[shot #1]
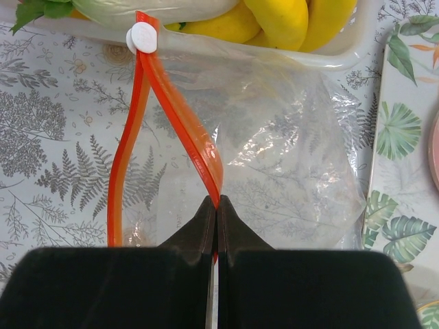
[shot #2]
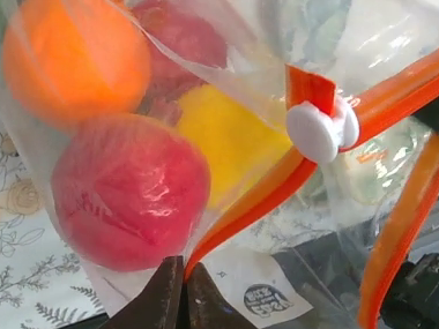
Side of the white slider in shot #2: right.
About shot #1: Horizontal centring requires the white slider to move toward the right.
